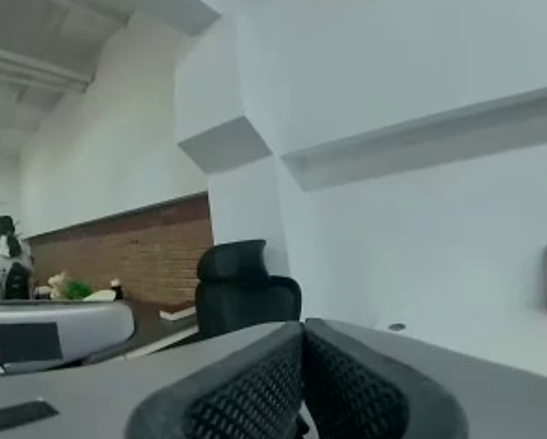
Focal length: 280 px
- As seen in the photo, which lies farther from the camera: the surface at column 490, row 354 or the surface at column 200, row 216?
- The surface at column 200, row 216.
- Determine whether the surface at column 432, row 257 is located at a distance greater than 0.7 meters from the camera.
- Yes.
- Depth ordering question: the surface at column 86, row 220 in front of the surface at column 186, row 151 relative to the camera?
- No.
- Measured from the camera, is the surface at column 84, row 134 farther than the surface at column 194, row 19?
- Yes.
